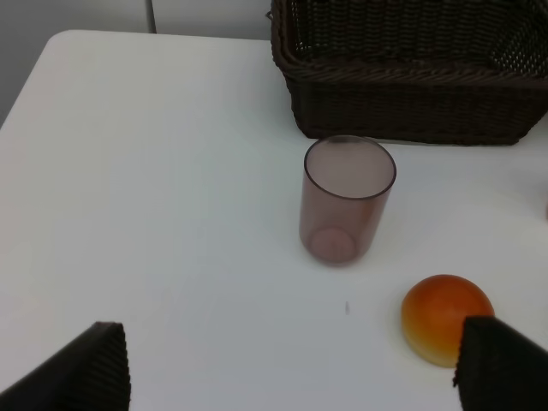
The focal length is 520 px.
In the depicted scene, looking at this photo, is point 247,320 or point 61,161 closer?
point 247,320

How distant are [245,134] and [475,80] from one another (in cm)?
23.4

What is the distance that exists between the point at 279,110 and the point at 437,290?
28.5 cm

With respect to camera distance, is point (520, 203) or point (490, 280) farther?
point (520, 203)

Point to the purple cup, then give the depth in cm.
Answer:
(347, 201), 37.9 cm

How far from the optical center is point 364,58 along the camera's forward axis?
64.9cm

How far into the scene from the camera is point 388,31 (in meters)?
0.63

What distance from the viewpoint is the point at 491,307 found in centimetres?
39.2

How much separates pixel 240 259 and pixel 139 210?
4.34 inches

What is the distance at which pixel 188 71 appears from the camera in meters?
0.63

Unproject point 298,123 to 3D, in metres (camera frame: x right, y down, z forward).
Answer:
(0.027, -0.085, 0.557)

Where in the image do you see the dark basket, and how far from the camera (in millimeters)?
(402, 103), 498 millimeters

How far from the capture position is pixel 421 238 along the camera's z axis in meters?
0.48

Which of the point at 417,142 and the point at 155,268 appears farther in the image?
the point at 417,142

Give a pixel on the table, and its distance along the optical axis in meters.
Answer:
(155, 215), 0.487 meters

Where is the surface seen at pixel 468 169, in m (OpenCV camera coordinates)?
(0.203, -0.034, 0.544)

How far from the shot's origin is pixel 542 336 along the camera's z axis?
42.4 centimetres

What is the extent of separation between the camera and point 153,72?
627 mm

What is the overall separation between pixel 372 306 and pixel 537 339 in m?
0.13

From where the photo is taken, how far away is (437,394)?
389mm
